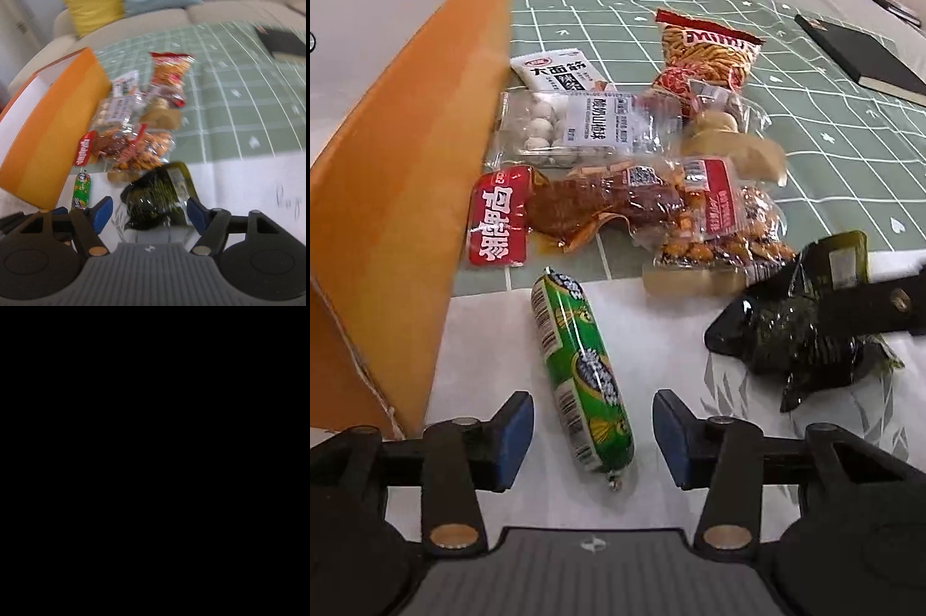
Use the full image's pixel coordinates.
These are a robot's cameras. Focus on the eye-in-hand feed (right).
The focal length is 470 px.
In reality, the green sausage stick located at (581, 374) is 1 inch wide.
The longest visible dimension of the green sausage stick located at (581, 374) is 3 inches.
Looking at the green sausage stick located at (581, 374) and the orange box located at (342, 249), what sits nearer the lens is the orange box.
